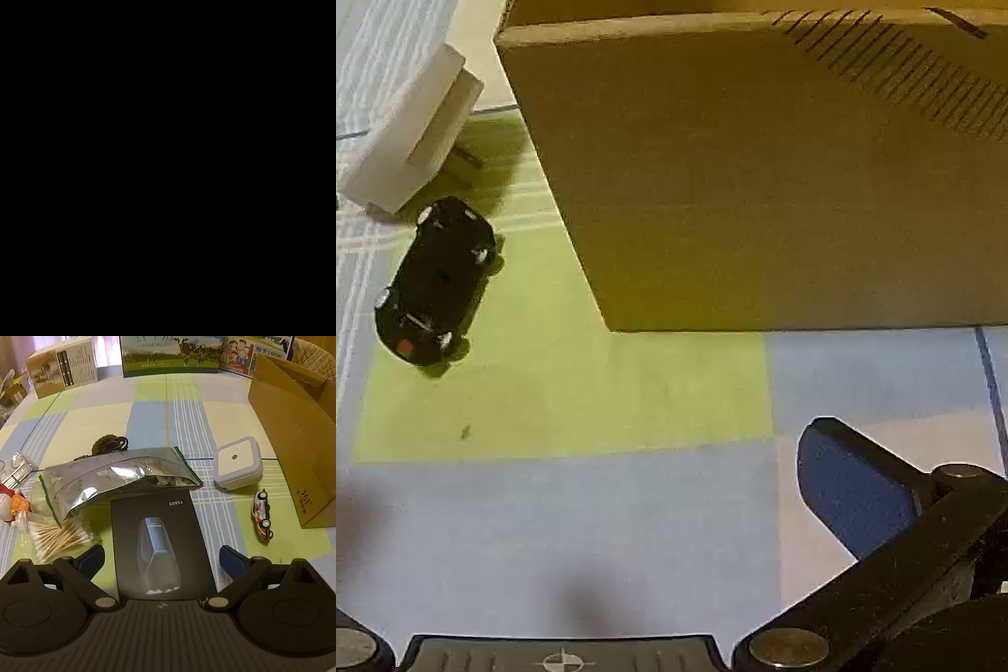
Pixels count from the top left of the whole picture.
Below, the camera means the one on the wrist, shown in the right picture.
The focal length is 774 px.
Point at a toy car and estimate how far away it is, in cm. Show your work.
Location: (441, 287)
Edges: (400, 264), (480, 303)
Apparent span = √((480 − 400)² + (303 − 264)²) = 89 px
True span ≈ 3.4 cm
Depth = focal length × true span / apparent span = 774 × 3.4 / 89 = 29.6 cm
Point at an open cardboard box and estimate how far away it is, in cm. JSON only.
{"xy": [905, 168], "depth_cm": 17.9}
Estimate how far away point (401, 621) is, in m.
0.220
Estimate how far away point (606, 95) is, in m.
0.178
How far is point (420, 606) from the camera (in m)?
0.222
